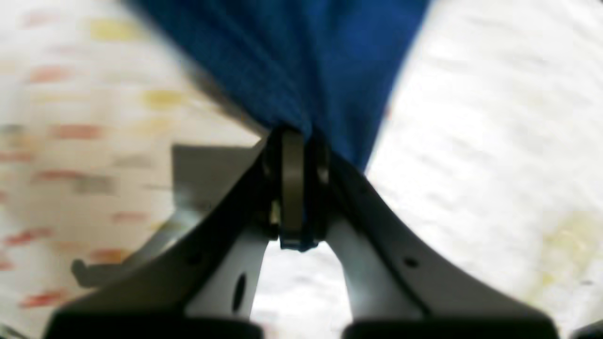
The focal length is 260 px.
The 3D distance between the spot at pixel (399, 62) and the table at pixel (470, 141) comes to 7.4 cm.
Of the spot at pixel (399, 62) and the table at pixel (470, 141), the one with the larger depth is the table at pixel (470, 141).
Going straight from the spot at pixel (492, 82) to the spot at pixel (409, 41) covers 6.4 cm.
Between the spot at pixel (409, 41) and the spot at pixel (492, 82), the object deeper in the scene is the spot at pixel (492, 82).
